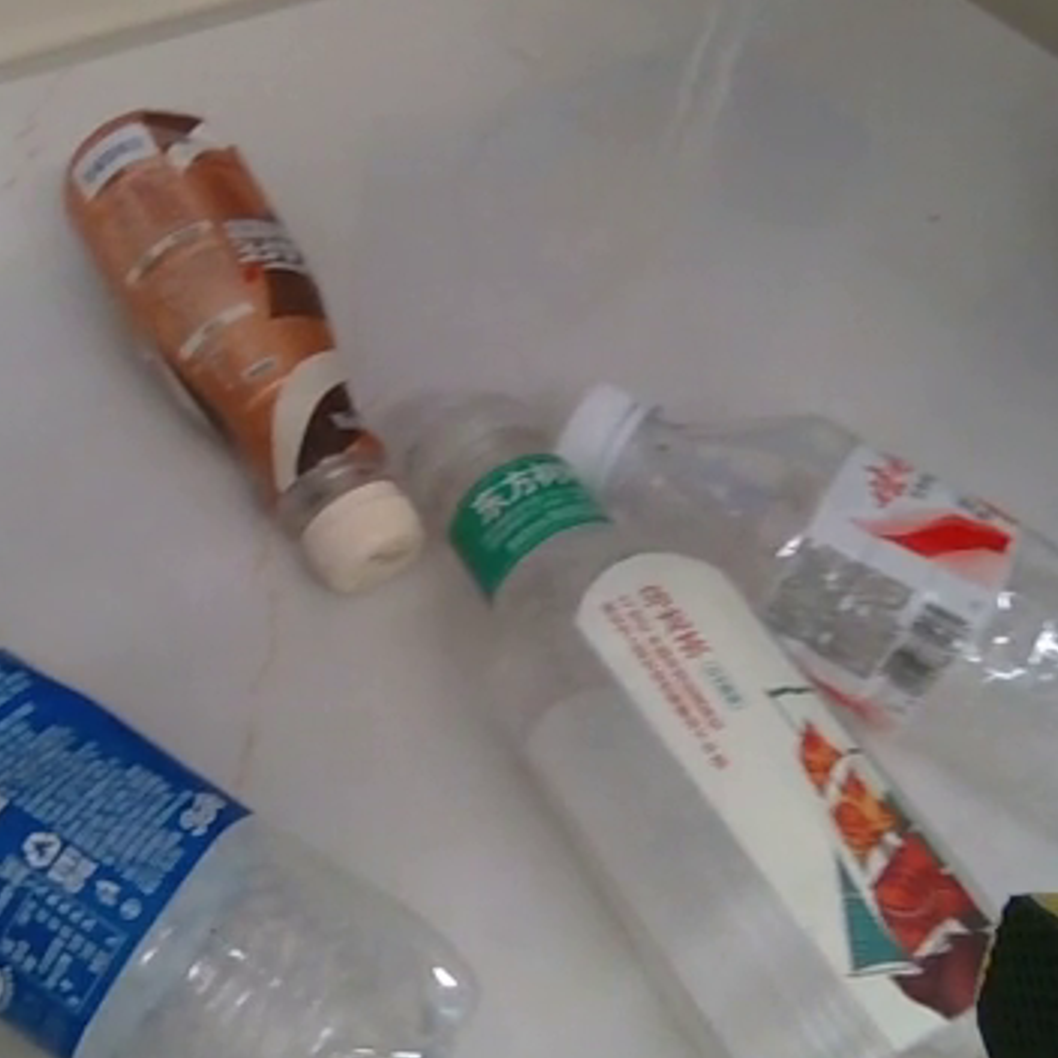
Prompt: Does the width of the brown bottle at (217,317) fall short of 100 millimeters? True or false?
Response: true

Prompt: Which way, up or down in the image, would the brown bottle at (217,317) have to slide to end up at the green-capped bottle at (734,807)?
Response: down

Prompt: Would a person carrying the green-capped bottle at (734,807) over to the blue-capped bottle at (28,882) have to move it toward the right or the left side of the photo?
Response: left

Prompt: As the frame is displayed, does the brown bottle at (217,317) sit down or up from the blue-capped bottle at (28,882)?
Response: up

